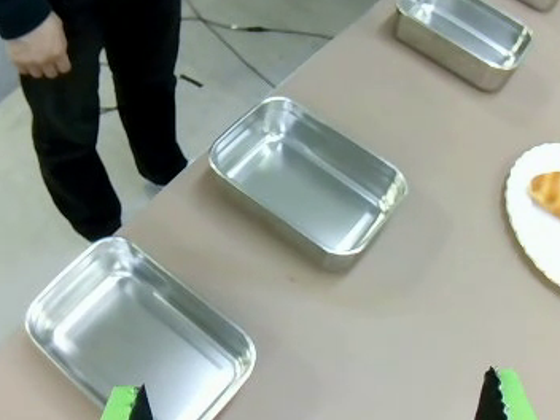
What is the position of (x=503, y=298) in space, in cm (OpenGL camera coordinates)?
(24.1, -9.3, -58.5)

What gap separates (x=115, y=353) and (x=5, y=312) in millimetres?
1113

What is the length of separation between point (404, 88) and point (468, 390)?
1.287ft

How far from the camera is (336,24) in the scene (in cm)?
211.5

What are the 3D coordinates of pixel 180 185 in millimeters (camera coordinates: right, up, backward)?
(-107, 27, -616)

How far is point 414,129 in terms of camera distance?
0.694 m

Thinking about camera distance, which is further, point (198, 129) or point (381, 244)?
point (198, 129)

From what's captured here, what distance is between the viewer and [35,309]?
1.537 feet

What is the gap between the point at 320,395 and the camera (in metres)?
0.513

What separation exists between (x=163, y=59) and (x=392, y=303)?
827 millimetres

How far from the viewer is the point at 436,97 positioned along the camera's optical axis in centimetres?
73.0

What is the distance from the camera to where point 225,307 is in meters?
0.549

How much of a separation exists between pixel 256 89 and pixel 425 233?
54.28 inches

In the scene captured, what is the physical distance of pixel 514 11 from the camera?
33.73 inches

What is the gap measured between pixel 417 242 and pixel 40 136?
857 mm

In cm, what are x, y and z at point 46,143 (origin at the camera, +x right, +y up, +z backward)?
(-49.4, 14.4, -115.5)

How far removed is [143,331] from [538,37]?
2.411 ft

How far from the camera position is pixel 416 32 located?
0.744m

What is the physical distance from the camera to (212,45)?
200.1 centimetres

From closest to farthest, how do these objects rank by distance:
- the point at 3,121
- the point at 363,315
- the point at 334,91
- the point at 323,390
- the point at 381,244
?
the point at 323,390, the point at 363,315, the point at 381,244, the point at 334,91, the point at 3,121

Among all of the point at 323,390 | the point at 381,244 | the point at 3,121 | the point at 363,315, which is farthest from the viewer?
the point at 3,121

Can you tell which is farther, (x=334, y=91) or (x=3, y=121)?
(x=3, y=121)

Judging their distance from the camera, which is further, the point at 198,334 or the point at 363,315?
the point at 363,315
